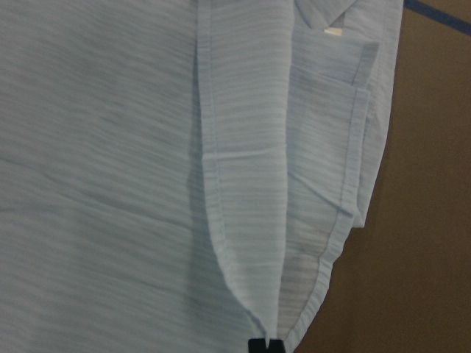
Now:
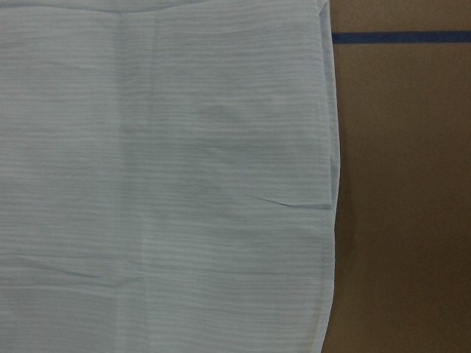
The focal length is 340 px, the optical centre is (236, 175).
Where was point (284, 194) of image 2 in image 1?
[310, 151]
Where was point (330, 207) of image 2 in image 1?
[364, 184]
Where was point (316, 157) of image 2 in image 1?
[360, 118]
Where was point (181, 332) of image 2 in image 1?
[97, 314]
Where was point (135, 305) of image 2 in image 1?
[28, 251]
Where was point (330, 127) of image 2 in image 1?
[383, 90]
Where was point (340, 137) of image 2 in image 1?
[389, 107]
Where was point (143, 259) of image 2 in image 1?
[71, 180]
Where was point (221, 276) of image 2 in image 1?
[192, 239]
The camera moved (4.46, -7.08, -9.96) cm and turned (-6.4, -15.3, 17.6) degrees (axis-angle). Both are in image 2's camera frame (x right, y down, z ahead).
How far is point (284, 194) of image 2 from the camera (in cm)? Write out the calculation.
Match in image 1: (310, 151)
Lens distortion: small
Without the rotation = (310, 151) rotated by (6.4, 15.3, -17.6) degrees = (396, 69)
Disparity in y = 69 - 194 = -125 px
Pixels from centre = 69 - 175 = -106 px
Depth = (focal length * move down - pixels from centre * move ahead) / disparity = (340 * (-7.08) - (-106) * (-9.96)) / (-125) = (-2407.2 - 1055.76) / (-125) = -3462.96 / (-125) = 27.7 cm
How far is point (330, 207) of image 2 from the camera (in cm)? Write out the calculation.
Match in image 1: (364, 184)
Lens distortion: small
Without the rotation = (364, 184) rotated by (6.4, 15.3, -17.6) degrees = (473, 84)
Disparity in x = 473 - 330 = 143 px
Pixels from centre = 473 - 236 = 237 px
Depth = (focal length * move right - pixels from centre * move ahead) / disparity = (340 * 4.46 - 237 * (-9.96)) / 143 = (1516.4 - (-2360.52)) / 143 = 3876.92 / 143 = 27.1 cm
